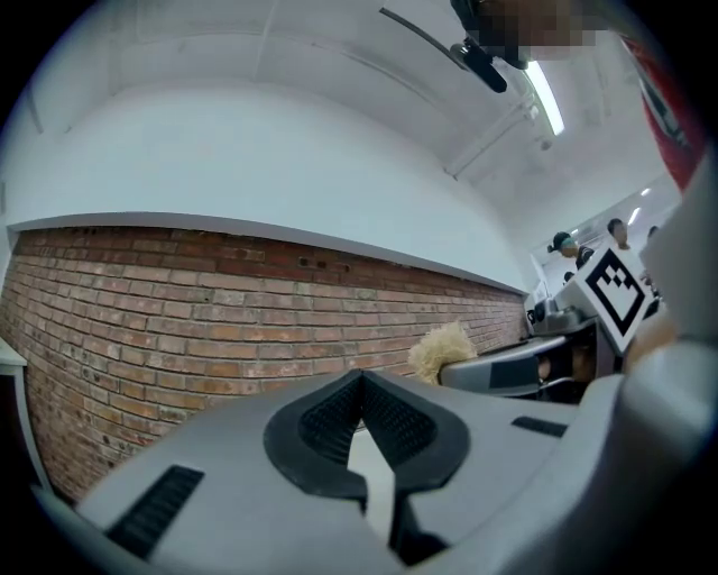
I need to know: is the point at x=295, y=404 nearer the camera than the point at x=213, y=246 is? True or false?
true
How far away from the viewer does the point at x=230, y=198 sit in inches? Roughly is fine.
19 in
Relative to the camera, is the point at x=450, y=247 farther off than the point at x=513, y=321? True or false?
false
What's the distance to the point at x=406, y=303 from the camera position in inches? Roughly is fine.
35 in
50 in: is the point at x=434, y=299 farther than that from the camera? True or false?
false
